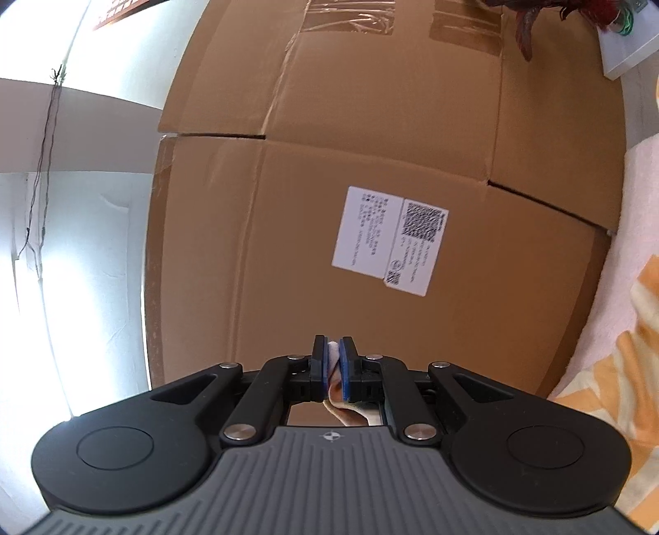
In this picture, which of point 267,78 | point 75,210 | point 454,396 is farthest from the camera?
point 75,210

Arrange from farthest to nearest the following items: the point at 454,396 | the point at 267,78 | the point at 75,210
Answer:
the point at 75,210, the point at 267,78, the point at 454,396

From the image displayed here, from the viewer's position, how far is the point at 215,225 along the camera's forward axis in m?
0.297

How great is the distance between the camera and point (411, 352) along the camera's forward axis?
10.65 inches

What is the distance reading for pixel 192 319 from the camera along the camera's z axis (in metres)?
0.327

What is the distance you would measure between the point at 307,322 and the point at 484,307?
6.45 inches

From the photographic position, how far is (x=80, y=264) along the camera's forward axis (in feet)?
2.728

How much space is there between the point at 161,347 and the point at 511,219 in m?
0.434

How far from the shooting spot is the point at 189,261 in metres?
0.315

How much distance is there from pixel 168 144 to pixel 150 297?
19.7 cm

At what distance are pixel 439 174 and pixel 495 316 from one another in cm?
13.5

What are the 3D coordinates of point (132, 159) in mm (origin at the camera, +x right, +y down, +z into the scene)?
(-653, -359, 797)

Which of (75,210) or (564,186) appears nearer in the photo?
(564,186)

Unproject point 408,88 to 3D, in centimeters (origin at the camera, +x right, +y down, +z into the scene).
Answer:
(6.6, -16.2, 23.4)

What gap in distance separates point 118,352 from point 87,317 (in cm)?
24.3

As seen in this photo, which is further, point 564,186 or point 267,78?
point 267,78

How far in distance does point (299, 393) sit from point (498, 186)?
0.230 meters

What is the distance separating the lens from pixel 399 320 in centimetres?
26.7

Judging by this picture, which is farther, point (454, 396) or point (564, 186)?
point (564, 186)

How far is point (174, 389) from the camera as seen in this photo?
2.63 inches

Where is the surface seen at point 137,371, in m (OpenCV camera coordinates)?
(-0.928, 0.477, 1.181)

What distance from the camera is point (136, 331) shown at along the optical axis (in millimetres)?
1135

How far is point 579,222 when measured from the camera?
0.715 feet
